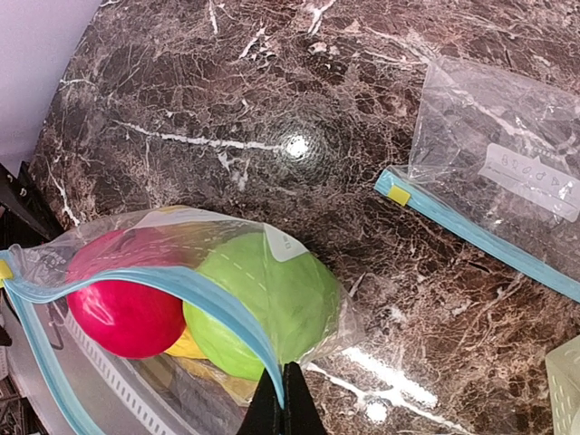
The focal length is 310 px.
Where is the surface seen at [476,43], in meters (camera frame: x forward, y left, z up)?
(0.186, -0.154, 0.138)

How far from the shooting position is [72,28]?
1.362ft

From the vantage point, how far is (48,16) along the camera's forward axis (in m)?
0.376

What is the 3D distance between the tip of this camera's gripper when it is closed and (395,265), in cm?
14.1

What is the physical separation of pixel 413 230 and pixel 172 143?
24.0 centimetres

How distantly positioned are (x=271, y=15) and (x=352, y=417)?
36.9 centimetres

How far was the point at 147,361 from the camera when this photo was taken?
299 mm

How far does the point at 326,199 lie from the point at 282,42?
0.154m

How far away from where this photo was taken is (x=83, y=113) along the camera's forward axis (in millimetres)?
385

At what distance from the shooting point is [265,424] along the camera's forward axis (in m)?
0.061

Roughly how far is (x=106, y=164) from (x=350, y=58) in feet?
1.010

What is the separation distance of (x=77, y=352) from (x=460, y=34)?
1.932 ft

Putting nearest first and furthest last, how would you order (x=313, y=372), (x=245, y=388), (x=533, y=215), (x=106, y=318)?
(x=106, y=318) < (x=533, y=215) < (x=313, y=372) < (x=245, y=388)

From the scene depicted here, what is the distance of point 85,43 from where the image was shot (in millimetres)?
418

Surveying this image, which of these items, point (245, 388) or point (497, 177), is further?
point (245, 388)

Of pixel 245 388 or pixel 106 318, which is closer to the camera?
pixel 106 318

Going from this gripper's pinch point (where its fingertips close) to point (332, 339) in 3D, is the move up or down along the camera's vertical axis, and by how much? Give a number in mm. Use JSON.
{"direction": "down", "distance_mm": 40}

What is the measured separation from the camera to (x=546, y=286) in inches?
6.30

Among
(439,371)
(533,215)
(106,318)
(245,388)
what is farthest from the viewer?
(245,388)

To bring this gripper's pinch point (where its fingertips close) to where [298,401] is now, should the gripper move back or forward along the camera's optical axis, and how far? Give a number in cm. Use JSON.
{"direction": "back", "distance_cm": 2.4}

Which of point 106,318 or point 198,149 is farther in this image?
point 198,149

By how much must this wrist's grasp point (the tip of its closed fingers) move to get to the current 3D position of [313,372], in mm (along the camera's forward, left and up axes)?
(132, -25, -70)

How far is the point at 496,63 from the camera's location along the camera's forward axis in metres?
0.180

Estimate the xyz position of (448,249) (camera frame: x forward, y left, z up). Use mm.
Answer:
(193, -115, -22)

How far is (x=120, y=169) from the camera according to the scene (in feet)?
1.090

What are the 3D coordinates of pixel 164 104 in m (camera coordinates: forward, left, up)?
(0.309, 0.128, 0.124)
